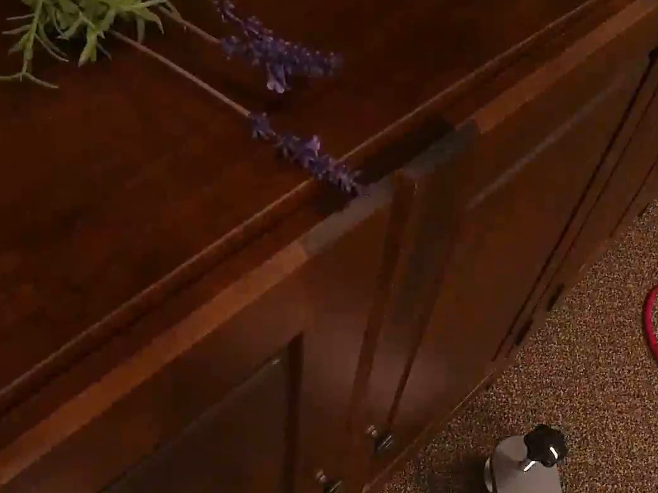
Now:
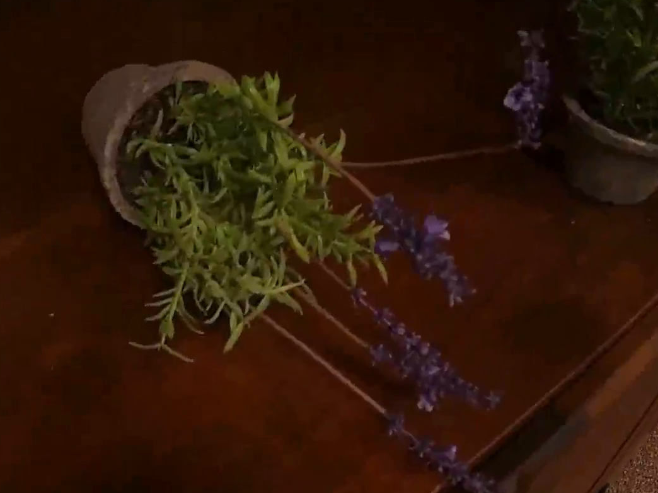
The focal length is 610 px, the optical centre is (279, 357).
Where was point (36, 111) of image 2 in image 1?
out of view
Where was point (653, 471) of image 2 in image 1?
[617, 281]
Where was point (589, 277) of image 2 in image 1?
[489, 3]
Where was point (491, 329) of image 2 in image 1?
[377, 48]
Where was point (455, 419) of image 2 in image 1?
[329, 126]
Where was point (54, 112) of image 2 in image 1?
out of view
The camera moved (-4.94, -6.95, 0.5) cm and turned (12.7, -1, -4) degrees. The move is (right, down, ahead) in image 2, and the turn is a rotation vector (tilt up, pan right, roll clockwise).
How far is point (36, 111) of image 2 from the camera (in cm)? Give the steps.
In image 1: out of view, so can't triangulate
Depth ≈ 33.4 cm
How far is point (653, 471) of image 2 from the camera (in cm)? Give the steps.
In image 1: (617, 281)
Lens distortion: too large to triangulate
Depth ≈ 115.9 cm
